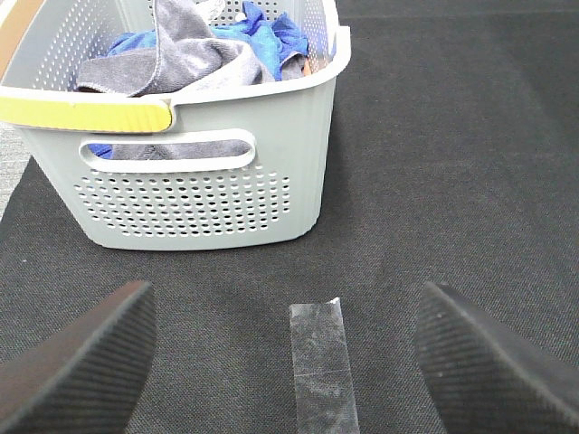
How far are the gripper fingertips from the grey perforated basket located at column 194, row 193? 25.2 centimetres
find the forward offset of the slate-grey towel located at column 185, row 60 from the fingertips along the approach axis 34.8 centimetres
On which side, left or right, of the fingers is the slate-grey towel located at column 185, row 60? left
